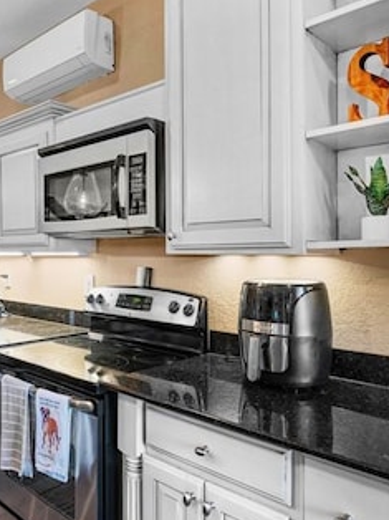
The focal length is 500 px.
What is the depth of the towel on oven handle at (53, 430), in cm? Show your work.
Opposite edges: (53, 391), (53, 479)
Actual size ≈ 32.0 cm
Size in pixels = 479 − 391 = 88 px
Distance from the camera = focal length × actual size ÷ size in pixels = 500 × 32.0 ÷ 88 = 181.8 cm
